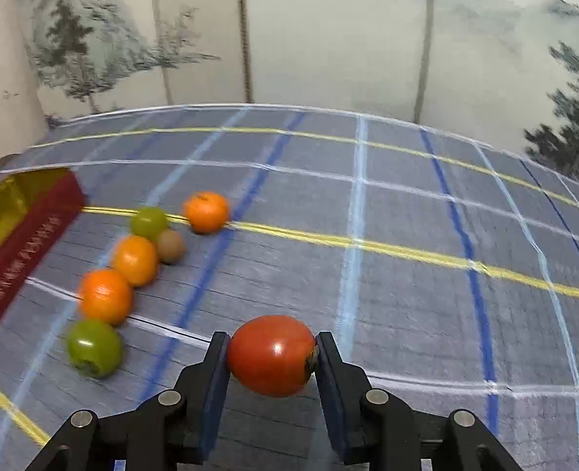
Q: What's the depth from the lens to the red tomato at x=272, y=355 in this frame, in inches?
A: Depth: 3.7 inches.
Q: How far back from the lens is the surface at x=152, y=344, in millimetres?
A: I'd say 168 millimetres.
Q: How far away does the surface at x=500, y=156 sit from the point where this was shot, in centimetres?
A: Roughly 41.8 centimetres from the viewpoint.
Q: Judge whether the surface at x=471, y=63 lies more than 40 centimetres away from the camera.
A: yes
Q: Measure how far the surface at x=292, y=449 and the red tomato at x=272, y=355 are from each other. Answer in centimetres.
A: ~7.6 centimetres
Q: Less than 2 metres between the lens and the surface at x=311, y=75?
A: yes
